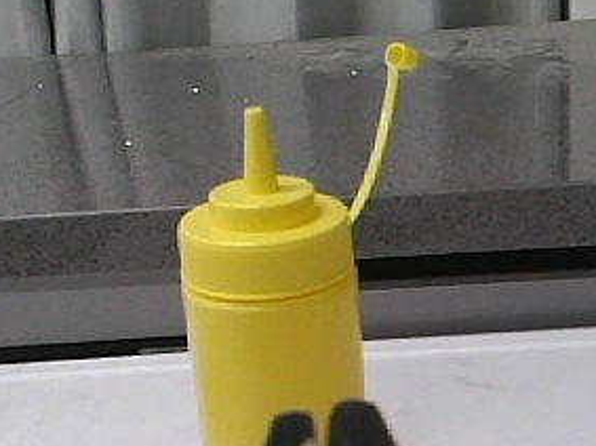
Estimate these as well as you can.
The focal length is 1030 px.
Prompt: Give the pixel coordinates of a bottle. Not visible? Then just say "N/A".
Response: 270,341

